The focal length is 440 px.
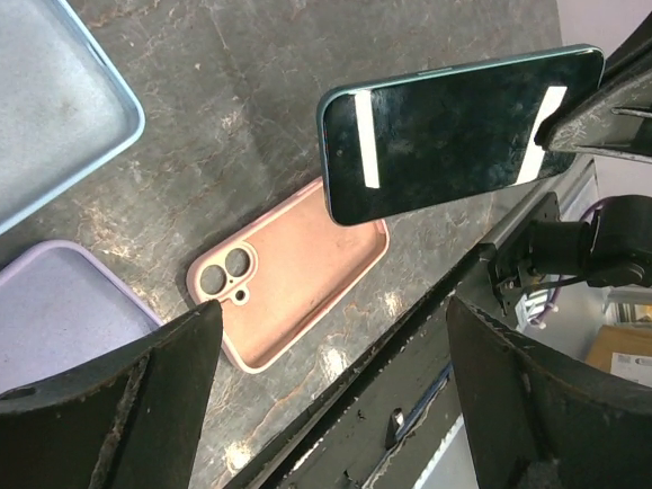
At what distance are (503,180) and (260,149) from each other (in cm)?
14.0

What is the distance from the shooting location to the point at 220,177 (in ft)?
0.812

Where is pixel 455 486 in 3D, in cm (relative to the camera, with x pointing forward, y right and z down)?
(42.0, 12.6, 23.6)

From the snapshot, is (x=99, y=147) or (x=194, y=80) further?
(x=194, y=80)

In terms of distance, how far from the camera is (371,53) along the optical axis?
0.334 m

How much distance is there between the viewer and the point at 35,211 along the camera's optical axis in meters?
0.179

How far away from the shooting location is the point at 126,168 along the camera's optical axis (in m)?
0.213

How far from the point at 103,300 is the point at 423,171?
163 millimetres

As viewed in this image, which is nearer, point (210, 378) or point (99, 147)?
point (210, 378)

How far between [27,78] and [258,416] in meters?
0.208

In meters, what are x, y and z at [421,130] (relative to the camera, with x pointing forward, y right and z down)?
(0.204, 0.044, -0.053)

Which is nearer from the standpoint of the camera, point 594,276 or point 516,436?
point 516,436

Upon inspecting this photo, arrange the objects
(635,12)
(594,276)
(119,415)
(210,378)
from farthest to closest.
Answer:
(635,12), (594,276), (210,378), (119,415)

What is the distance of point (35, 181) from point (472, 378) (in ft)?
0.607

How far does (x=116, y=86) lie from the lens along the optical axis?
206 millimetres

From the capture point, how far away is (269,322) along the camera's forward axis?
0.268 meters

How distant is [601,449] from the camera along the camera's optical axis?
6.0 cm

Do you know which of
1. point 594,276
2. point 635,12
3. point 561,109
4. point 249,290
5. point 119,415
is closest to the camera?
point 119,415

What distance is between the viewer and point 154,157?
0.730ft

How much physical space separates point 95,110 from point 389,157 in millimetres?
135

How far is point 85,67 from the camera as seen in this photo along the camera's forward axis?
7.80 inches

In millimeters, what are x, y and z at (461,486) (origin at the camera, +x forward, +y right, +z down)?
(427, 134, 240)

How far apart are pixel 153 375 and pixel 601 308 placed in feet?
2.748
